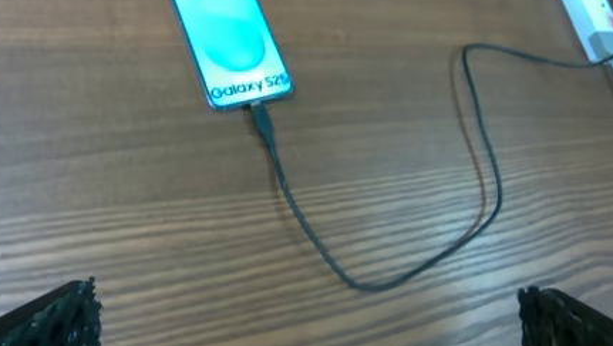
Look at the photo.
Query: Tell me which of pixel [278, 44] and pixel [224, 212] sits nearer to the lens.
A: pixel [224, 212]
B: pixel [278, 44]
Result: A
Query: camera distance: pixel [553, 175] less than pixel [265, 312]?
A: Yes
B: No
Result: B
Query: Depth of pixel [278, 14] from the viewer?
A: 826 mm
B: 190 mm
C: 397 mm
Result: C
Query: Let me check the distance from pixel [553, 175] to pixel [295, 247].
A: 286 mm
B: 990 mm
C: 532 mm
D: 1842 mm
Result: A
Query: Let me know the depth of pixel [162, 153].
A: 323 mm
B: 74 mm
C: 36 mm
D: 155 mm
Result: A
Query: What's the z-distance of pixel [295, 247] from the camera?
A: 535 mm
B: 336 mm
Result: B
